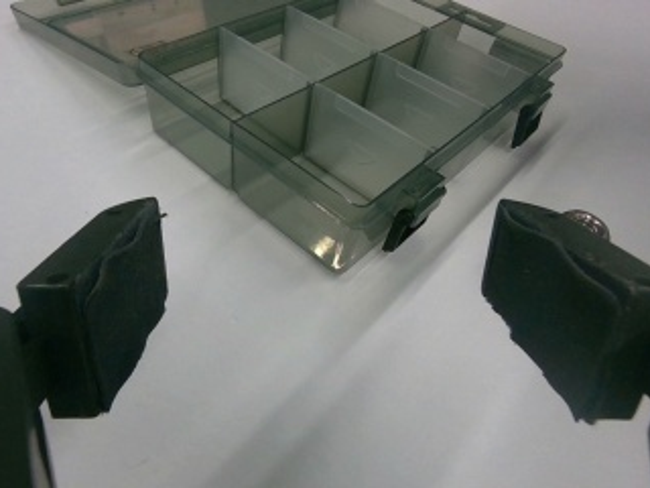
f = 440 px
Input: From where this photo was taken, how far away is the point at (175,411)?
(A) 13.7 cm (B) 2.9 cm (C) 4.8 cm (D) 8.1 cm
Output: (A)
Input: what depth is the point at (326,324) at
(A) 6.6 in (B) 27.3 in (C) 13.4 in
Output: (A)
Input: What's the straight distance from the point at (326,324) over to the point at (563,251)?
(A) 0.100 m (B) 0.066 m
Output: (A)
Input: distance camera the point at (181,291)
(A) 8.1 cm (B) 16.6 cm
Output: (B)
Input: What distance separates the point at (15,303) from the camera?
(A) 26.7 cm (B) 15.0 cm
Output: (B)
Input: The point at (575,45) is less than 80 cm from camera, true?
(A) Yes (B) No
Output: (A)
